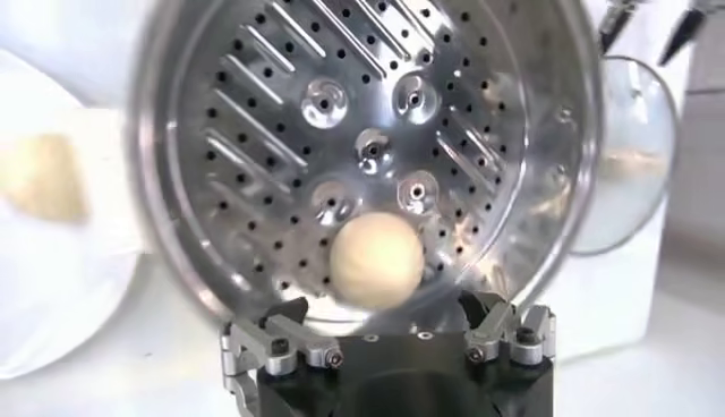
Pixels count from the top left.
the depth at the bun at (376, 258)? about 10.4in
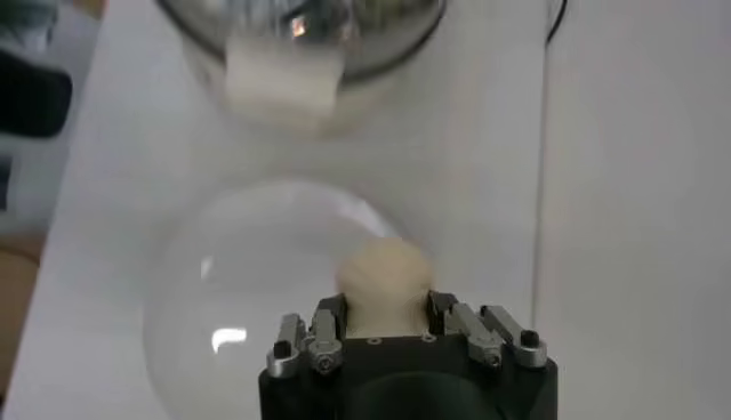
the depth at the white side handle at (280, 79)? about 11.2in
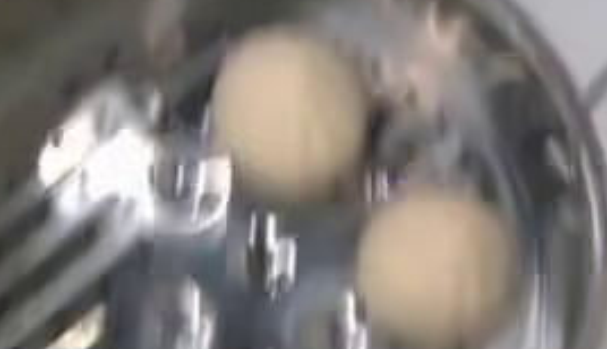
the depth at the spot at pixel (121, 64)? about 15.4in
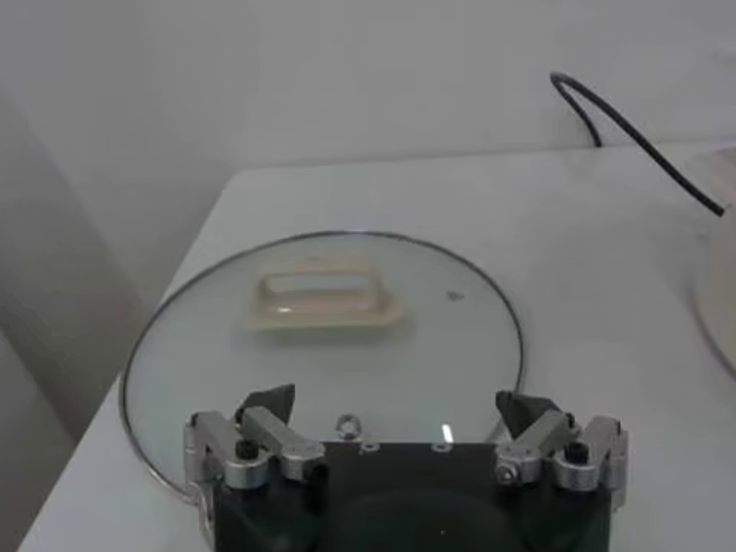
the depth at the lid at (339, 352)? about 13.7in
